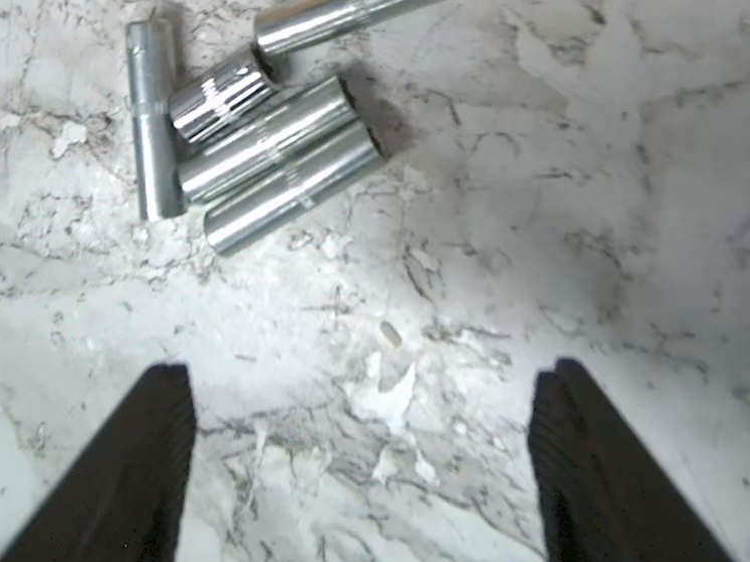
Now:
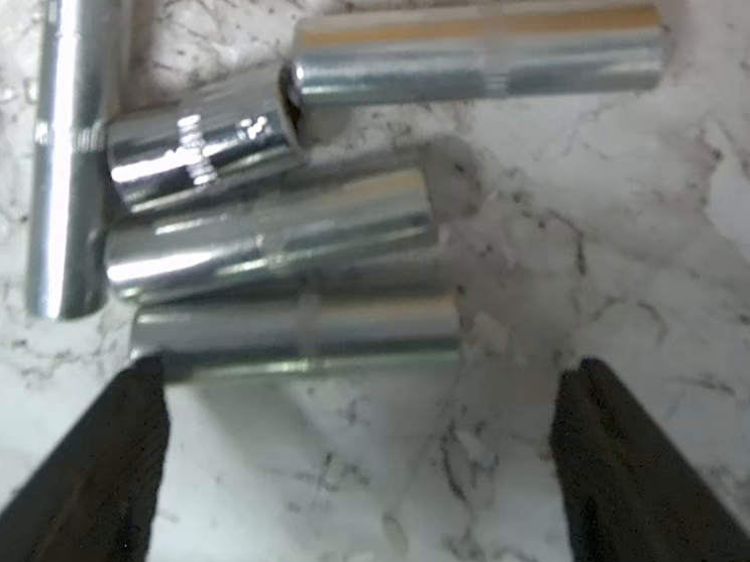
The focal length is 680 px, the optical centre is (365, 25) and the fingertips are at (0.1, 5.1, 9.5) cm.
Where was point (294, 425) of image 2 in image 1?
[313, 273]
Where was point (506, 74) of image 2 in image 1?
[368, 9]
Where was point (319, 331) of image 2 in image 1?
[304, 189]
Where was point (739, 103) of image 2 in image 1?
out of view
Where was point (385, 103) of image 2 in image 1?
[311, 46]
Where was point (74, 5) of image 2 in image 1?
[139, 35]
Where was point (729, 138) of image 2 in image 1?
[518, 16]
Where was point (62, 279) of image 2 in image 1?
[158, 198]
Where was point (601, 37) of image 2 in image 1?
out of view
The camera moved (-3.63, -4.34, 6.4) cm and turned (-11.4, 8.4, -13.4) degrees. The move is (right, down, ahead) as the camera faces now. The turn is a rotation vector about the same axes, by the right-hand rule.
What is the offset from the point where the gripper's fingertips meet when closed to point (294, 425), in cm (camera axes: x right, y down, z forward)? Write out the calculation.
Same point in image 1: (313, 273)
Lens distortion: small
Without the rotation = (313, 273) rotated by (11.4, -8.4, 13.4) degrees = (177, 104)
Parallax in y = 104 - 425 = -321 px
Pixels from centre = 104 - 25 = 79 px
Depth = (focal length * move down - pixels from centre * move ahead) / parallax = (680 * (-4.34) - 79 * 6.4) / (-321) = (-2951.2 - 505.6) / (-321) = -3456.8 / (-321) = 10.8 cm
Right of the camera ~ -1.1 cm
Down from the camera ~ 5.9 cm
Offset = (right, down, depth) - fingertips = (-1.1, 5.9, 10.8) - (0.1, 5.1, 9.5) = (-1.2, 0.8, 1.3) cm
Is that point where the fingertips would close? maybe
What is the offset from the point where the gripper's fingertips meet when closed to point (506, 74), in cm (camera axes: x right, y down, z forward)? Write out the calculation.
Same point in image 1: (368, 9)
Lens distortion: small
Without the rotation = (368, 9) rotated by (11.4, -8.4, 13.4) degrees = (287, -139)
Parallax in x = 287 - 506 = -219 px
Pixels from centre = 287 - 365 = -78 px
Depth = (focal length * move right - pixels from centre * move ahead) / parallax = (680 * (-3.63) - (-78) * 6.4) / (-219) = (-2468.4 - (-499.2)) / (-219) = -1969.2 / (-219) = 9.0 cm
Right of the camera = (x - centre x) * depth / focal length = (506 - 365) * 9.0 / 680 = 1.9 cm
Down from the camera = (y - centre y) * depth / focal length = (74 - 25) * 9.0 / 680 = 0.6 cm
Offset = (right, down, depth) - fingertips = (1.9, 0.6, 9.0) - (0.1, 5.1, 9.5) = (1.8, -4.5, -0.5) cm
Is that point where the fingertips would close? no
